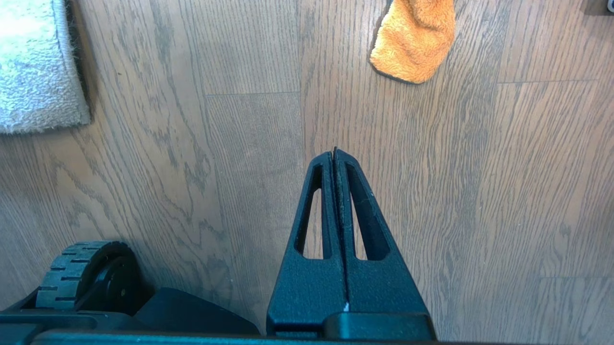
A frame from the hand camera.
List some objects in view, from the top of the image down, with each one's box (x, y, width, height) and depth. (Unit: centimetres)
orange cloth: [370, 0, 85, 83]; 34.7 cm
gray rug: [0, 0, 90, 133]; 38.9 cm

